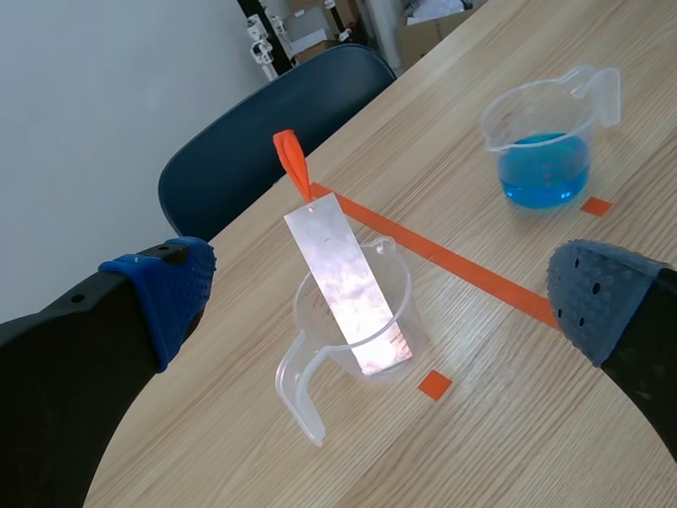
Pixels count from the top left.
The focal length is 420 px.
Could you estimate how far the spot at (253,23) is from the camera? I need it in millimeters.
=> 1653 millimetres
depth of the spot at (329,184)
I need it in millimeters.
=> 561 millimetres
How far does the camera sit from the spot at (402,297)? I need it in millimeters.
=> 318 millimetres
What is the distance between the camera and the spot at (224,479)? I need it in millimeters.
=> 346 millimetres
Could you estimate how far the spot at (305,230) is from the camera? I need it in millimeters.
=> 329 millimetres
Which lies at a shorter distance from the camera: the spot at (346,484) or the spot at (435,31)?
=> The spot at (346,484)
